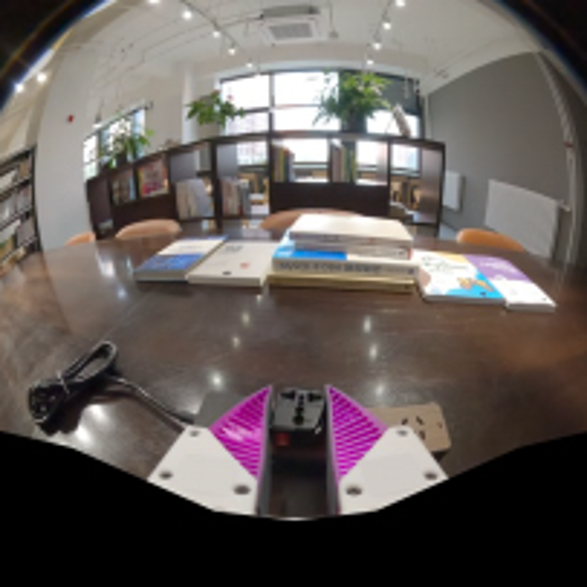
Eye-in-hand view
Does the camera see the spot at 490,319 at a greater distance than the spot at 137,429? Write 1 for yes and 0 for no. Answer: 1
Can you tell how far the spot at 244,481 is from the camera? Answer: I'd say 6.6 centimetres.
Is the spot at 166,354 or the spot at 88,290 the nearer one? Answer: The spot at 166,354 is closest.
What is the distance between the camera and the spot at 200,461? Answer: 7.4 centimetres or so.
